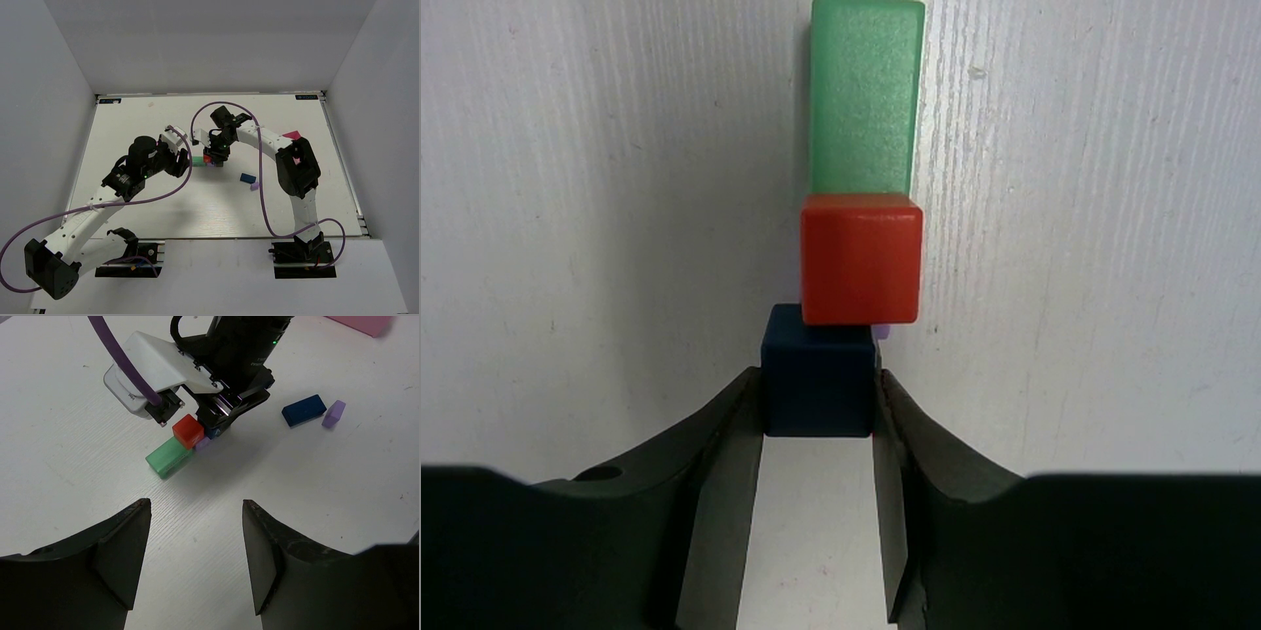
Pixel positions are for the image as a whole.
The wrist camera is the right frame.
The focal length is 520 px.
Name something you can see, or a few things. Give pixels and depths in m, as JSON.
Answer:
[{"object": "red cube", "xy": [860, 258], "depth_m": 0.127}, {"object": "dark blue cube", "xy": [819, 394], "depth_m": 0.138}, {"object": "green bar", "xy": [866, 92], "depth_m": 0.141}]

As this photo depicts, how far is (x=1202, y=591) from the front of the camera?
0.097 feet

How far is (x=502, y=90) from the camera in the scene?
0.538ft

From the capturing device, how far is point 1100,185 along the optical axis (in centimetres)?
17.9

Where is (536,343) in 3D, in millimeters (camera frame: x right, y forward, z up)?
(-117, 195, -8)

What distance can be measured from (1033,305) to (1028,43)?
8.9 cm

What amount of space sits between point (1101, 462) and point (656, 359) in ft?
0.629

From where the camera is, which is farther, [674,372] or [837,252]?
[674,372]

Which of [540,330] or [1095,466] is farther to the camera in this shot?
[1095,466]

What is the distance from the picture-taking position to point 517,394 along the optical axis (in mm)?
203

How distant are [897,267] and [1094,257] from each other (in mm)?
100

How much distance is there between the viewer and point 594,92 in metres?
0.165

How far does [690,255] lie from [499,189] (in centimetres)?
6.8

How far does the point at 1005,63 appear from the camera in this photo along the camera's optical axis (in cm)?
16.5

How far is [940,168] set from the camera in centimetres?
17.6

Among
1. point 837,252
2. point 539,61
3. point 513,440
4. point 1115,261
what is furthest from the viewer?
point 513,440

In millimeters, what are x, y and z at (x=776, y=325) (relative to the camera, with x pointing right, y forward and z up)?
(-18, 144, -1)

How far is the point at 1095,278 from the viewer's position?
0.191 m
